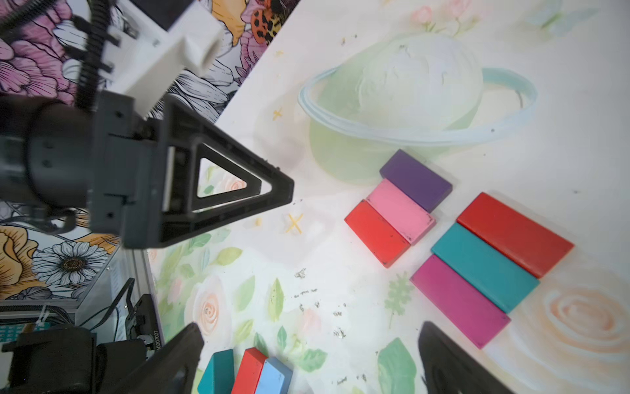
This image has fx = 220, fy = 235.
**Question:** Estimate depth: the pink block located at [473, 314]. In cm, please. Tell me briefly.
**Answer:** 15.8 centimeters.

**Question:** Quick one: lateral offset from the jaws to the pink block located at [473, 314] in cm? Tell me briefly.
**Answer:** Best guess: 11.8 centimeters to the right.

**Question:** How far is the red block located at [528, 244] displaced sideways from the gripper fingers in cm? Tell me briefly.
**Answer:** Best guess: 15.3 centimeters to the right.

